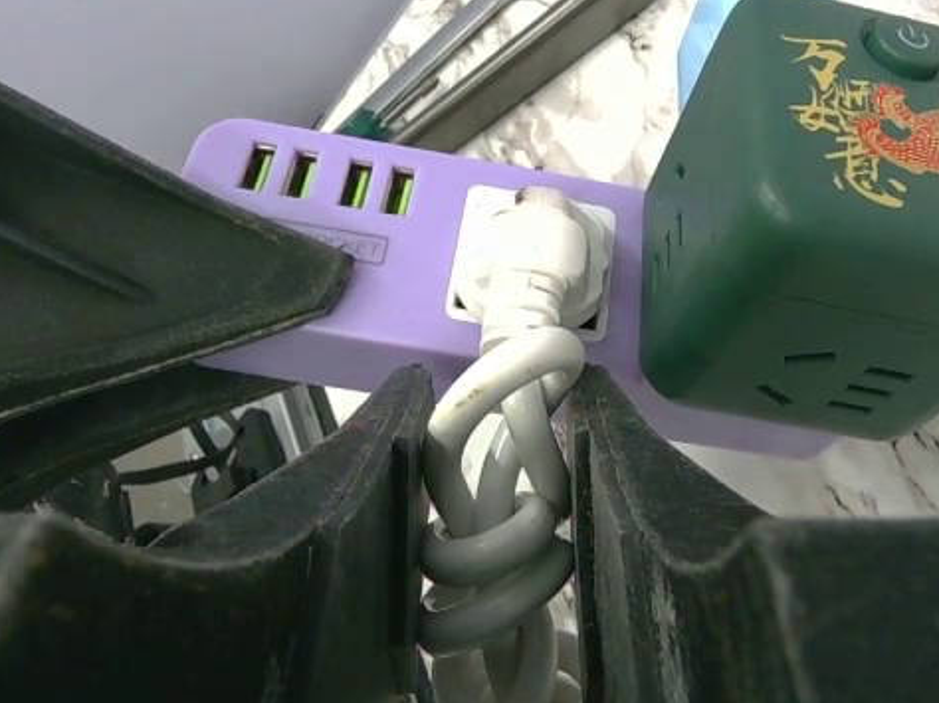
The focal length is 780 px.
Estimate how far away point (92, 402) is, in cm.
17.0
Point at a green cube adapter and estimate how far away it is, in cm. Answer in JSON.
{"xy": [872, 222], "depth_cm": 10.5}
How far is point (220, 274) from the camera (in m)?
0.148
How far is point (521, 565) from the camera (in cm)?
11.6
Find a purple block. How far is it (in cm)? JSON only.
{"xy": [393, 321], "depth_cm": 15.6}
